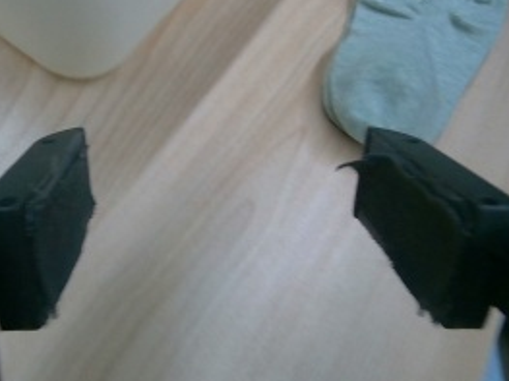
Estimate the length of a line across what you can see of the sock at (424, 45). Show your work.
True size ≈ 7.9 cm
Edges: (356, 6), (475, 75)
Size in pixels = √((475 − 356)² + (75 − 6)²) = 138 px
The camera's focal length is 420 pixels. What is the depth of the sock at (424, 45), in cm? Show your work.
Depth = focal length × true size ÷ size in pixels = 420 × 7.9 ÷ 138 = 24.0 cm
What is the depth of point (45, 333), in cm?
15.6
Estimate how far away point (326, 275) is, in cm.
18.6
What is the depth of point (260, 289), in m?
0.18
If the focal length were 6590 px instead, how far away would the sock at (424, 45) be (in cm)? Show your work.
Depth = focal length × true size ÷ size in pixels = 6590 × 7.9 ÷ 138 = 377.3 cm
